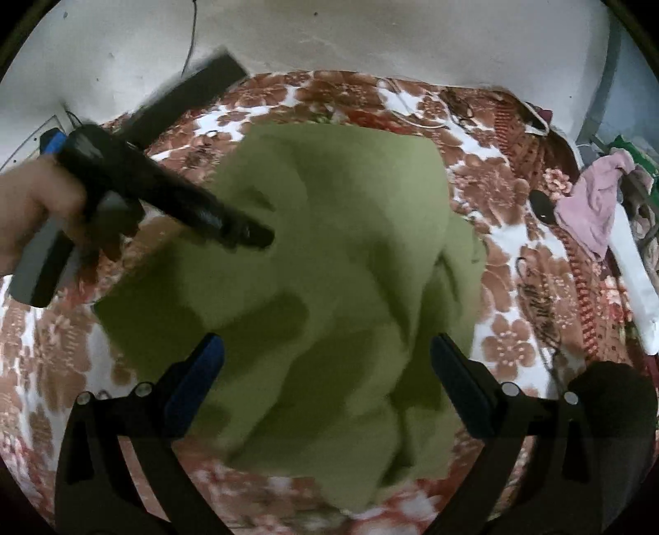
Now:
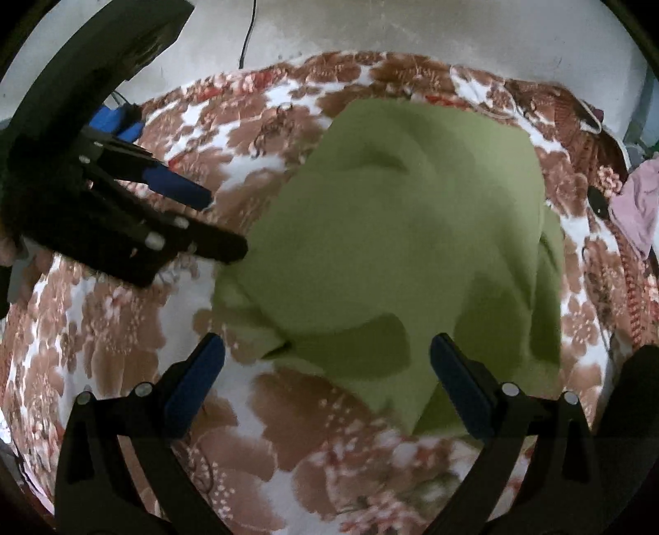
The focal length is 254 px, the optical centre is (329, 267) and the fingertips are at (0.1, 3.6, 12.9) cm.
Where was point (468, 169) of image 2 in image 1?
[348, 196]
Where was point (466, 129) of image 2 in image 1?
[357, 152]
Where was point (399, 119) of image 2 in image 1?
[281, 150]
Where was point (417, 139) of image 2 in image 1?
[297, 169]
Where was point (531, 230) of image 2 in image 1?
[415, 253]
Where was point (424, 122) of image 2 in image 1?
[309, 150]
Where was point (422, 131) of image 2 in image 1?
[305, 161]
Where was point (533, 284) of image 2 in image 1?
[416, 311]
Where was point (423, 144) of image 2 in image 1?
[304, 173]
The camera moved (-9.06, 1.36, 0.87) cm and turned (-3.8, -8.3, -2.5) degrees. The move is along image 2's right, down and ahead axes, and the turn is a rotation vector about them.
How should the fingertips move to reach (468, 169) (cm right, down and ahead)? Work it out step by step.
In image 1: (348, 196)
Lens distortion: too large to triangulate
Depth ≈ 21.6 cm
Right of the camera ≈ 14.2 cm
Down from the camera ≈ -9.9 cm
From the fingertips = (right, down, depth) - fingertips = (14.2, -9.9, 21.6) - (0.1, 3.6, 12.9) = (14.1, -13.5, 8.7) cm
Between the fingers? no
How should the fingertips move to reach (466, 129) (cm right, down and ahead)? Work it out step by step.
In image 1: (357, 152)
Lens distortion: too large to triangulate
Depth ≈ 22.7 cm
Right of the camera ≈ 15.6 cm
Down from the camera ≈ -15.7 cm
From the fingertips = (right, down, depth) - fingertips = (15.6, -15.7, 22.7) - (0.1, 3.6, 12.9) = (15.5, -19.3, 9.8) cm
Between the fingers? no
